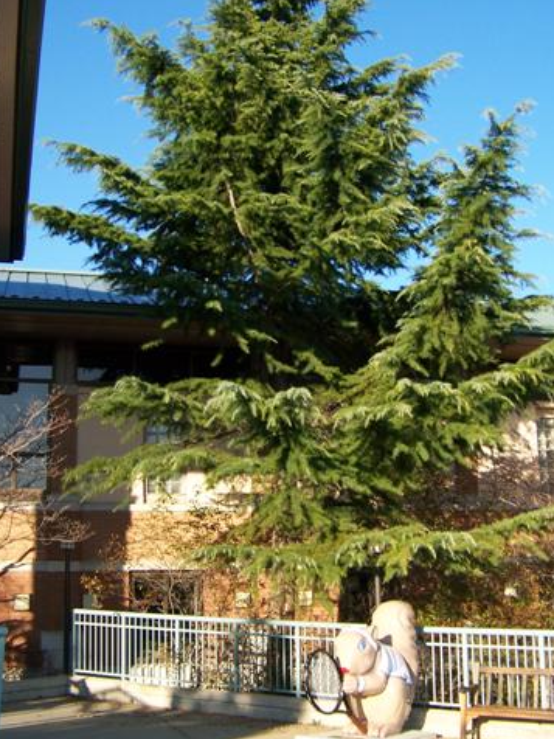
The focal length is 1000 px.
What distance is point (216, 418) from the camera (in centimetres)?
1302

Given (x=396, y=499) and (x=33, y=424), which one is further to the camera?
(x=33, y=424)

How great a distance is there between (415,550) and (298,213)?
4901mm

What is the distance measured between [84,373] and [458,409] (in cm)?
934

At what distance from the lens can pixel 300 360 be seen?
48.0 feet

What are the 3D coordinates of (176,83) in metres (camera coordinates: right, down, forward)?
(-1.44, -4.08, 14.18)

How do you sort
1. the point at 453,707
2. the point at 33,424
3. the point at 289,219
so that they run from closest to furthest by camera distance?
1. the point at 453,707
2. the point at 289,219
3. the point at 33,424

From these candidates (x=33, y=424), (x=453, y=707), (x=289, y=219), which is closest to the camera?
(x=453, y=707)

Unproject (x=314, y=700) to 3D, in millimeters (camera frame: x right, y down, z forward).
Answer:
(442, 3919, 11974)

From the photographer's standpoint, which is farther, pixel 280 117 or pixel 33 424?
pixel 33 424

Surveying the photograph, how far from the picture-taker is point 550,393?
13355 mm

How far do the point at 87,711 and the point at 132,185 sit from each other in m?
7.32

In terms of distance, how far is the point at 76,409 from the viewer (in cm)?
1912

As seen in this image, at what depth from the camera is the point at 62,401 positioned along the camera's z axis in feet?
61.9

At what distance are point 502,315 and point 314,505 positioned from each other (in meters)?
3.52

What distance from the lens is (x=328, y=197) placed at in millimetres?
13861

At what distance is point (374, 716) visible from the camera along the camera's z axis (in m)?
10.6

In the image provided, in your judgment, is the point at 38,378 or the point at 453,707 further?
the point at 38,378

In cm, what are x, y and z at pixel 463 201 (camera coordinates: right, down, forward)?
(240, -217, 1280)

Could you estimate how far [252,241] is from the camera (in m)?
13.8

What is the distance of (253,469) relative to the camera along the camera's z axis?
1305cm

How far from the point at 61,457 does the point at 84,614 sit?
3.36 meters

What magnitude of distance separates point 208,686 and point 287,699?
185 cm
